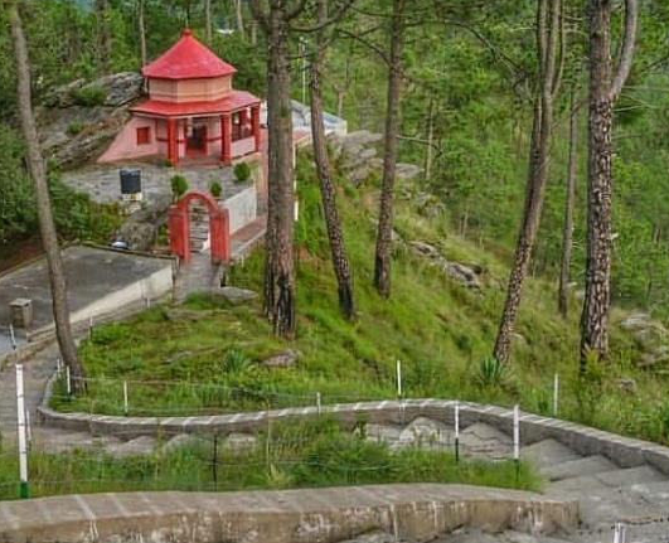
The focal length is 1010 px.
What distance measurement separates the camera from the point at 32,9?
1487cm

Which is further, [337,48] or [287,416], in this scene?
[337,48]

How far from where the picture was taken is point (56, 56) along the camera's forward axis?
107ft

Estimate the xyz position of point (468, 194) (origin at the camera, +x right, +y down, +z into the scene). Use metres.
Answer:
(5.29, -3.06, 40.20)

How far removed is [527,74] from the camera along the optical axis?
19.9m

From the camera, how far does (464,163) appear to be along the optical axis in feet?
126

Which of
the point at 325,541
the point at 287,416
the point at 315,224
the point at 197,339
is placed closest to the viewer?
the point at 325,541

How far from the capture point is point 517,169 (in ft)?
169

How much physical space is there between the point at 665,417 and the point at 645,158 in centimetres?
4459

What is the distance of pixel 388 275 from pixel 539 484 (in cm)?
1517

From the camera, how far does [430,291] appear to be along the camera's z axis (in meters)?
26.6

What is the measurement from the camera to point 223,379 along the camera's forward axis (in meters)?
15.0

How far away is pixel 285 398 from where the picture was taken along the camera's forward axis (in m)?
13.6

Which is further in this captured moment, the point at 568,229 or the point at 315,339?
the point at 568,229

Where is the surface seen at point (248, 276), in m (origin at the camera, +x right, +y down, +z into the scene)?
(-1.88, 0.11, 22.02)

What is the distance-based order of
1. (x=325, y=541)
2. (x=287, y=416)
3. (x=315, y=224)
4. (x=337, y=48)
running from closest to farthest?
(x=325, y=541)
(x=287, y=416)
(x=315, y=224)
(x=337, y=48)

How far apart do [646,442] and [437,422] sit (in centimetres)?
257

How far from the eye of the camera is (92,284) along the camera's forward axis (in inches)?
806

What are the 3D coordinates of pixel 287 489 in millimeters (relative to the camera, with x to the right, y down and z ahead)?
(-366, 1694, 7886)

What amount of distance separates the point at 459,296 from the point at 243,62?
11.7m

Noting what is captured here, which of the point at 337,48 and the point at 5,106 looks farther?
the point at 337,48

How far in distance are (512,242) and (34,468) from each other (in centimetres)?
3939

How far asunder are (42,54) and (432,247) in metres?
13.4
